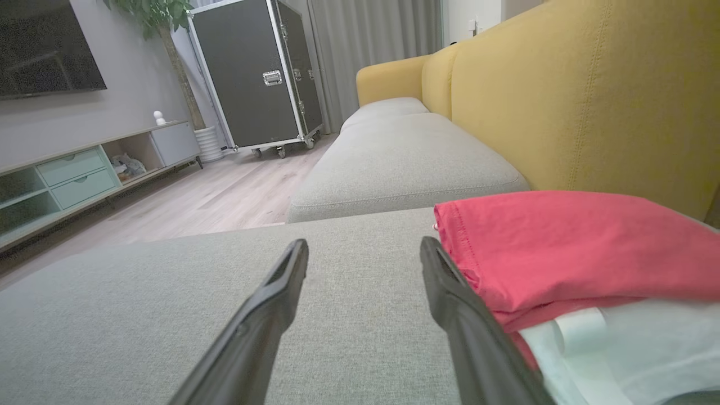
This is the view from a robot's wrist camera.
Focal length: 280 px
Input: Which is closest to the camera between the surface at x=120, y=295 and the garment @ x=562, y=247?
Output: the garment @ x=562, y=247
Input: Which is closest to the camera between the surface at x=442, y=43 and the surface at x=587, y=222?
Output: the surface at x=587, y=222
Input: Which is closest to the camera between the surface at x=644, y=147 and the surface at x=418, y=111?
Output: the surface at x=644, y=147
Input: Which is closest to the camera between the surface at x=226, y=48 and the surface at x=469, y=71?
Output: the surface at x=469, y=71
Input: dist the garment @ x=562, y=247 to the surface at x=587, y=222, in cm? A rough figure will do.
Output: 3 centimetres
